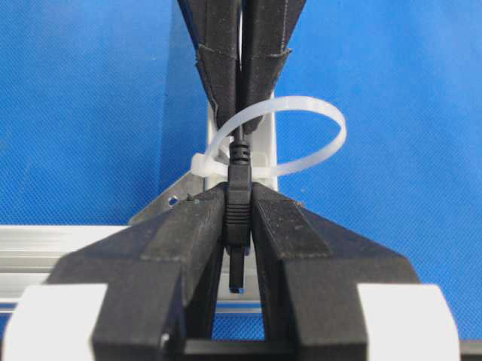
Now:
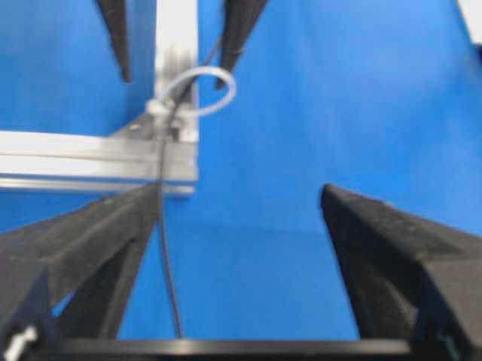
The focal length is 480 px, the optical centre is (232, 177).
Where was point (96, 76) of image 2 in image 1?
[116, 104]
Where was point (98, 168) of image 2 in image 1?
hidden
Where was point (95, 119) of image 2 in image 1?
[112, 177]
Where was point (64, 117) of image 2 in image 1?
[64, 178]
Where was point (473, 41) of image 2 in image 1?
out of view
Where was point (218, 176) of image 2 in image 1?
hidden
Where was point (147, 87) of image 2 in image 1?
[194, 116]
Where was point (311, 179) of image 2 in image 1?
out of view
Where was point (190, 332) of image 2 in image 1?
out of view
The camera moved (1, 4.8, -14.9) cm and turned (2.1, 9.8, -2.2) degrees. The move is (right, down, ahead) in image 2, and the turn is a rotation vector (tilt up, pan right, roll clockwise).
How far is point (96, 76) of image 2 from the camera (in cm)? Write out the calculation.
In image 1: (116, 104)
Lens distortion: small
With the camera's turn undone = (116, 104) rotated by (-2.1, -9.8, 2.2) degrees = (28, 112)
Shift in x = 28 - 96 = -68 px
Pixels from centre = 28 - 232 = -204 px
Depth = (focal length * move right - pixels from centre * move ahead) / shift = (480 * 1 - (-204) * (-14.9)) / (-68) = (480 - 3039.6) / (-68) = -2559.6 / (-68) = 37.6 cm
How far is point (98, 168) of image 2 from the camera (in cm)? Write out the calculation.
In image 1: hidden, so can't triangulate
Depth ≈ 30.8 cm
